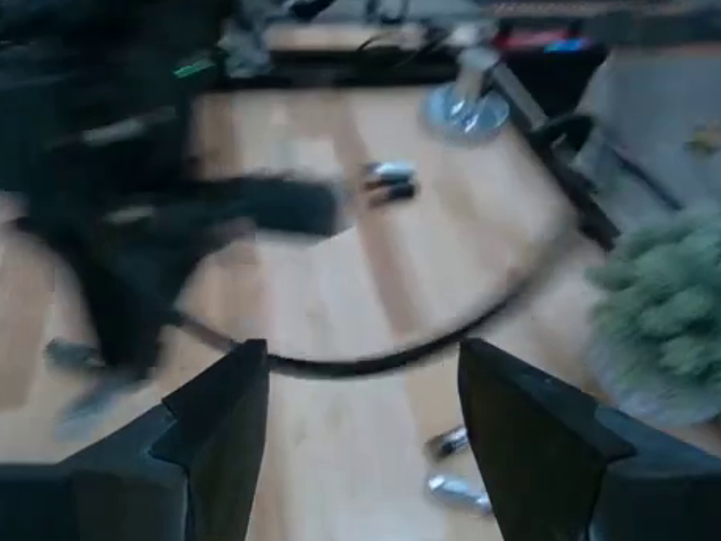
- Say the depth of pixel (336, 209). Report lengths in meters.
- 0.175 m
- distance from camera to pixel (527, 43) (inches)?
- 75.7 in
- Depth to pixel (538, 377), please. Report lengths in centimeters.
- 8.6 cm
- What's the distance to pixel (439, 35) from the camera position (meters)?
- 0.724 m
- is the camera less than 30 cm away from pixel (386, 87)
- nope
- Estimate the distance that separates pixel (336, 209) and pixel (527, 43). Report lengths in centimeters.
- 202.4 cm
